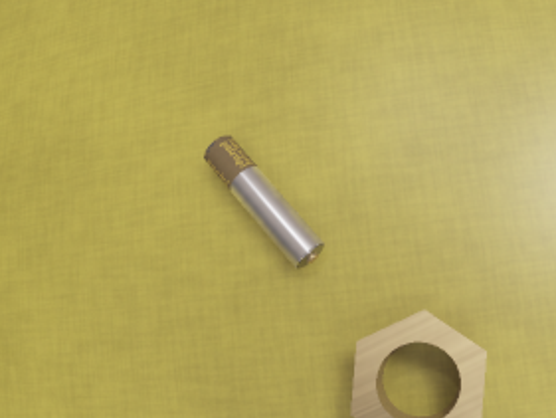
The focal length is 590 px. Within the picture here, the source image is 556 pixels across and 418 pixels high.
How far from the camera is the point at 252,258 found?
0.568 feet

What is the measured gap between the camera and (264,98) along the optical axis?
0.183m

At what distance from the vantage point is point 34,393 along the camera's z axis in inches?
7.28

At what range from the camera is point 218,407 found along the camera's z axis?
16.7cm

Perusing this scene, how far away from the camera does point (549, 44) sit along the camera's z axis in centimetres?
16.3

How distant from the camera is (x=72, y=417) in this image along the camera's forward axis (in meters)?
0.179

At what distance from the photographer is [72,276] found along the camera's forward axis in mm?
189

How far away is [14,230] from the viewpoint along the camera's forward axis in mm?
200
